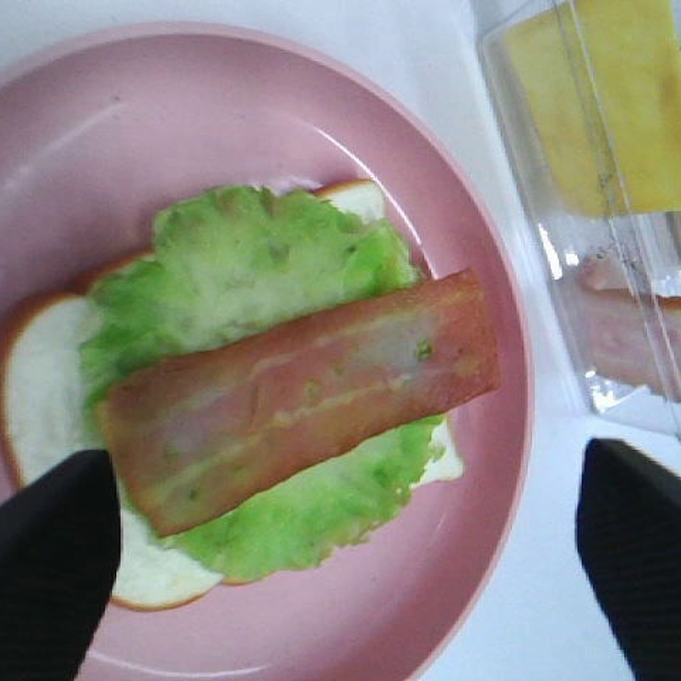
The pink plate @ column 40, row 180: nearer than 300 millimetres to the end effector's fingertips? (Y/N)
Y
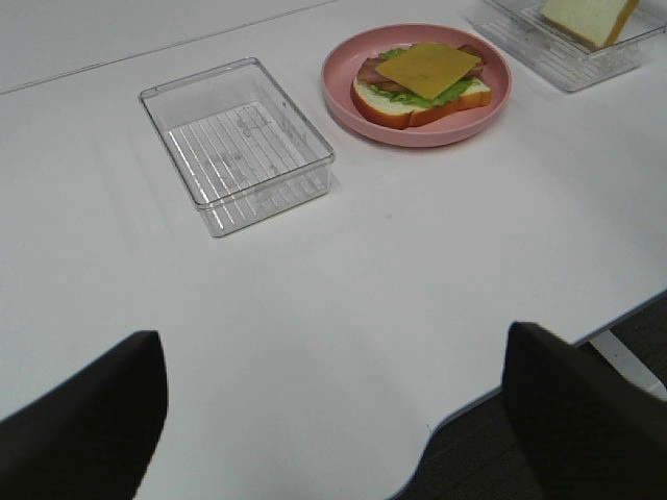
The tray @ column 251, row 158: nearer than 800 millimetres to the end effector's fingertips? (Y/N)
Y
